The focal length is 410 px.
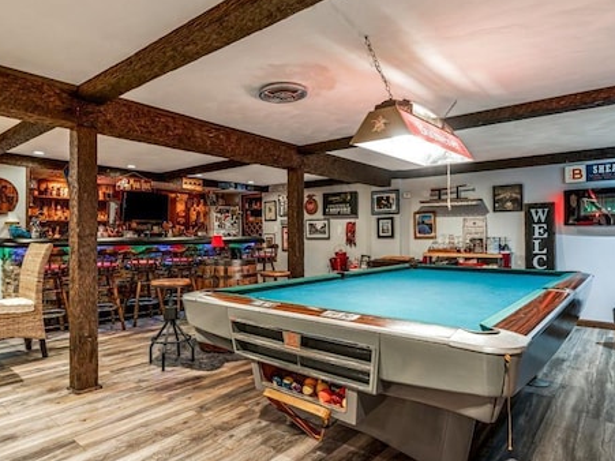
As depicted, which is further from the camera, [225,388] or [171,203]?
[171,203]

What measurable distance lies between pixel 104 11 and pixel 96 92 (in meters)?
1.07

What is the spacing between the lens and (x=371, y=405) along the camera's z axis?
2100mm

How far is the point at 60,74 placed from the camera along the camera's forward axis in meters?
2.88

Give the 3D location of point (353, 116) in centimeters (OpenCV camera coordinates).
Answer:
(46, -116, 422)

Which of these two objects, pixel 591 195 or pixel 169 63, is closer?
pixel 169 63

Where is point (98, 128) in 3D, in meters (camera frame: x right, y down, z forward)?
(-1.78, -0.87, 3.33)

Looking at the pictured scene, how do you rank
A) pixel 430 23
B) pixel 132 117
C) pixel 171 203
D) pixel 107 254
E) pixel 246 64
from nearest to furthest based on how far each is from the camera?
pixel 430 23 → pixel 246 64 → pixel 132 117 → pixel 107 254 → pixel 171 203

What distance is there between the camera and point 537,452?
259 cm

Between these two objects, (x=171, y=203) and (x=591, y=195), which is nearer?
(x=591, y=195)

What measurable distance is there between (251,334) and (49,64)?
234 centimetres

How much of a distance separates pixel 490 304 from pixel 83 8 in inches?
113

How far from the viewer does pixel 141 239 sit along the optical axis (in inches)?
238

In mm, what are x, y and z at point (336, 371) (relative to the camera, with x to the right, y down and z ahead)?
(128, 663, 1942)

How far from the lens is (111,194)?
7911 mm

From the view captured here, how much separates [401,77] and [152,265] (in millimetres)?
4675

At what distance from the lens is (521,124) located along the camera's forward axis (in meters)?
4.76

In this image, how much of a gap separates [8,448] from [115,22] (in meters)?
2.59

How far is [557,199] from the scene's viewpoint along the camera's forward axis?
21.6 ft

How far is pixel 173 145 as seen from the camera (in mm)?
3978

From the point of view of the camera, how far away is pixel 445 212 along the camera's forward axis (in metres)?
7.61

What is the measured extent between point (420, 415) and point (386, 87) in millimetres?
2404

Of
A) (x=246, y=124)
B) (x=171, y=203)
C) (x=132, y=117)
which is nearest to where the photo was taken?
(x=132, y=117)
